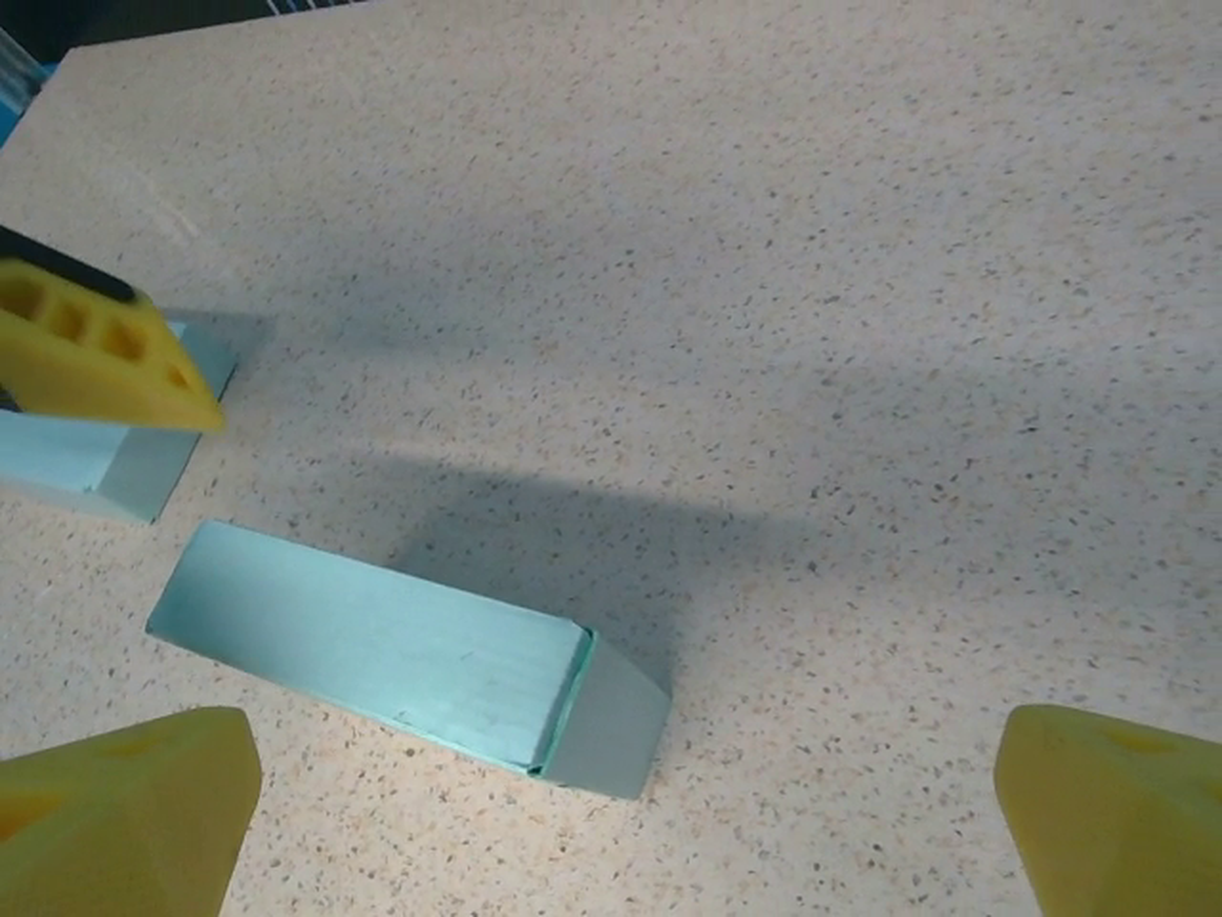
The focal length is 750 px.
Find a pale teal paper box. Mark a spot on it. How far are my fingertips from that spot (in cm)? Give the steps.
Where the fingertips would meet: pixel (624, 744), depth ≈ 9.3 cm
Pale teal paper box: pixel (520, 688), depth ≈ 19.7 cm
Forward = object depth − fingertip depth = 19.7 − 9.3 = 10.4 cm
Right of the fingertips ≈ -2.6 cm
Down from the fingertips ≈ 2.4 cm
Total distance = √(forward² + right² + down²) = √(10.4² + (-2.6)² + 2.4²) = 11.0 cm
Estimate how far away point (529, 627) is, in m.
0.205
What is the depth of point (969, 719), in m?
0.258
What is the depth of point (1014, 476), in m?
0.288
